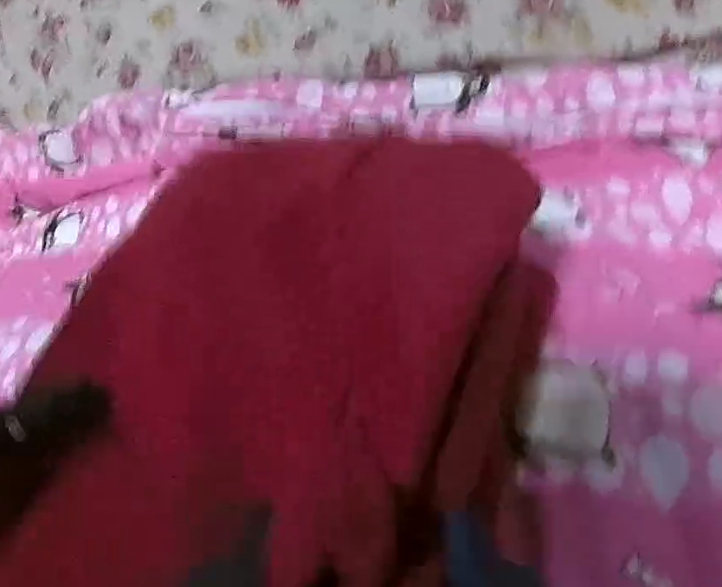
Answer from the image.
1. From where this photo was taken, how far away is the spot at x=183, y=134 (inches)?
14.7
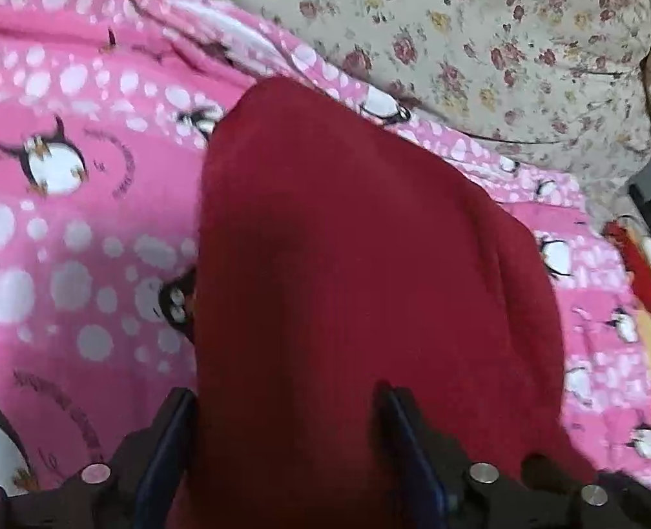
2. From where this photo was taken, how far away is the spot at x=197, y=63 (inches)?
9.7
